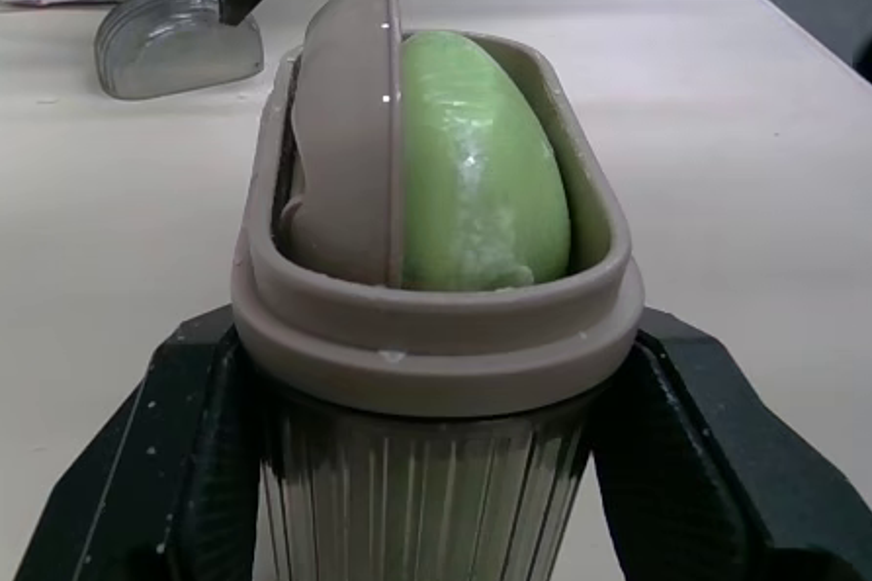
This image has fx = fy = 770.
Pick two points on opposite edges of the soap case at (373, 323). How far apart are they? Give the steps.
Real span ≈ 3.7 cm
Endpoints: (234, 296), (610, 371)
Span in pixels = √((610 − 234)² + (371 − 296)²) = 383 px
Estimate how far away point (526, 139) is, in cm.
8.1
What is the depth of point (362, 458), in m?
0.075
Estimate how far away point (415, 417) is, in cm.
7.0
